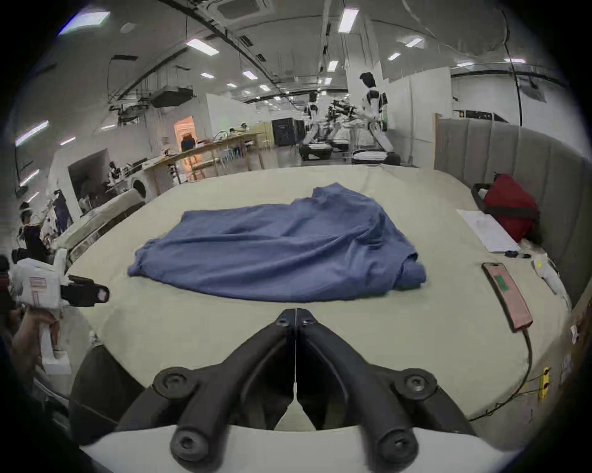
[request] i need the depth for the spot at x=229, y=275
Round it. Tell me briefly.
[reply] Estimated at 11 in.
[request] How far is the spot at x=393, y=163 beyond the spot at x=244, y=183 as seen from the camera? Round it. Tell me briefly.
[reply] 46 in, approximately.
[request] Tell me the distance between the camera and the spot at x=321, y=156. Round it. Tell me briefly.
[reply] Looks like 136 in.
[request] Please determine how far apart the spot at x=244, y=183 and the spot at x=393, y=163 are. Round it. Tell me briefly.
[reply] Close to 83 in.
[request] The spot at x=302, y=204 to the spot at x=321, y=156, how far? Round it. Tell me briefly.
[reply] approx 136 in
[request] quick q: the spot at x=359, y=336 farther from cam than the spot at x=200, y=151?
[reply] nope
